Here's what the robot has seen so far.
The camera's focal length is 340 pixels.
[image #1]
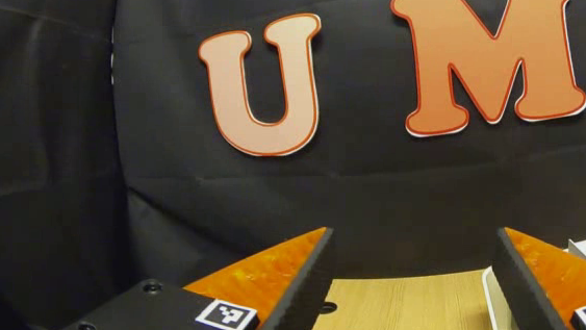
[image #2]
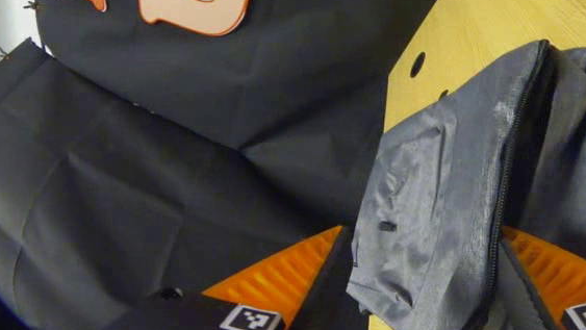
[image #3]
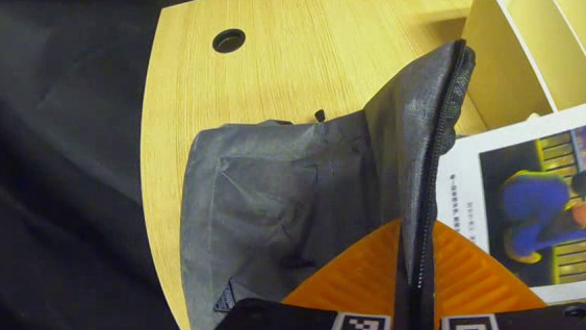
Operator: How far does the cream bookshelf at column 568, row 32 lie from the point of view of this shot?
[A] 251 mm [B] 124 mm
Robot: [A]
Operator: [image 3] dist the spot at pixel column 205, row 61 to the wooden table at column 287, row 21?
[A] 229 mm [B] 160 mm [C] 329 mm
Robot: [B]
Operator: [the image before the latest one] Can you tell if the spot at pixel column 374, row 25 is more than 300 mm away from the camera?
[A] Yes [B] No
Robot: [A]
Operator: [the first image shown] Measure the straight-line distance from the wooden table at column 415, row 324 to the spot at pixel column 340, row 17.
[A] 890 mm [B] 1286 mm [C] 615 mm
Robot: [C]
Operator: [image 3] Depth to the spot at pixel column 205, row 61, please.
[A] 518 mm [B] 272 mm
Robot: [A]
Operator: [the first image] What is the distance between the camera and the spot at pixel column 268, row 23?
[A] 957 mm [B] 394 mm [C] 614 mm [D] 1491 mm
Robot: [C]
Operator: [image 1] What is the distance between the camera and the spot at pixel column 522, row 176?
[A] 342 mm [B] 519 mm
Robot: [B]
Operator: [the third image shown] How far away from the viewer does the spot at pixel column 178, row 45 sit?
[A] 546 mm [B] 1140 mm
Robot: [A]
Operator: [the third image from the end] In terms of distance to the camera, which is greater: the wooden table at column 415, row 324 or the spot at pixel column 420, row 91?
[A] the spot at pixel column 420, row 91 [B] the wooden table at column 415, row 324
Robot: [A]
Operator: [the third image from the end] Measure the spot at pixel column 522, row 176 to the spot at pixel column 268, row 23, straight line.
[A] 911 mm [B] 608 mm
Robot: [B]
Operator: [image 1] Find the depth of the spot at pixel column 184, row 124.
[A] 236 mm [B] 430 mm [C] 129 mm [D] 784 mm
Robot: [D]
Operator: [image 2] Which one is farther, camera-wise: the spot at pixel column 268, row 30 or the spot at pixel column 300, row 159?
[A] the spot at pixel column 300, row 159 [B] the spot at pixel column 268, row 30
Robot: [A]
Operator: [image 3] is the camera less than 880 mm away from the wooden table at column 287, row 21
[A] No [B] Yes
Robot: [B]
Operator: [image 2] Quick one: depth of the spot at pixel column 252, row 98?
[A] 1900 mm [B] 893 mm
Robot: [B]
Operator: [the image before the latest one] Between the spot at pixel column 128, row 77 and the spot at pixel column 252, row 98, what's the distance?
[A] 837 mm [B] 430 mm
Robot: [B]
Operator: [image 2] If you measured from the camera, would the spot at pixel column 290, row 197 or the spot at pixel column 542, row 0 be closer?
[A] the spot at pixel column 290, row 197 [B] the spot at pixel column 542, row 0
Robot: [B]
